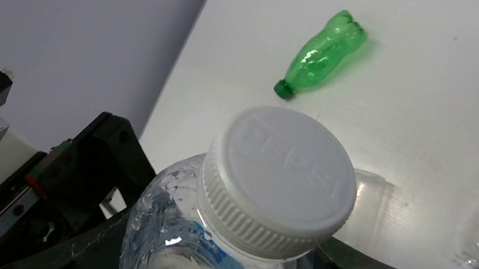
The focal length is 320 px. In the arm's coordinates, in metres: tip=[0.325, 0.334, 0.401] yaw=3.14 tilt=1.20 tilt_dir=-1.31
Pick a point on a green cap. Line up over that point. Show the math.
Green cap: at (283, 89)
Going straight down, the gripper lands at: (371, 238)
Offset right in the picture ≈ -0.105 m
Offset up in the picture ≈ 0.245 m
Picture right, in the arm's axes = (cos(yaw), sin(yaw)) = (cos(3.14), sin(3.14)) = (-1.000, 0.002)
Picture up, in the arm's axes = (-sin(yaw), cos(yaw)) = (-0.002, -1.000)
Move = offset right × picture right + offset up × picture up = -0.105 × (-1.000, 0.002) + 0.245 × (-0.002, -1.000) = (0.105, -0.245) m
Target = tip + move = (0.325, 0.334) + (0.105, -0.245) = (0.430, 0.089) m
Length of the move = √(0.105² + (-0.245)²) = 0.267 m
Already lined up (within 0.02 m)? 0.267 ≥ 0.02, so no
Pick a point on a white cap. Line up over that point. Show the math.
White cap: at (276, 191)
Going straight down, the gripper lands at: (371, 238)
Offset right in the picture ≈ 0.057 m (as if seen from straight overhead; perspective puts the point's pixel left of the landing spot)
Offset up in the picture ≈ -0.005 m (as if seen from straight overhead; perspective puts the point's pixel above the landing spot)
Picture right, in the arm's axes = (cos(yaw), sin(yaw)) = (cos(3.14), sin(3.14)) = (-1.000, 0.002)
Picture up, in the arm's axes = (-sin(yaw), cos(yaw)) = (-0.002, -1.000)
Move = offset right × picture right + offset up × picture up = 0.057 × (-1.000, 0.002) + (-0.005) × (-0.002, -1.000) = (-0.057, 0.005) m
Target = tip + move = (0.325, 0.334) + (-0.057, 0.005) = (0.268, 0.339) m
Length of the move = √((-0.057)² + 0.005²) = 0.057 m
Already lined up (within 0.02 m)? 0.057 ≥ 0.02, so no
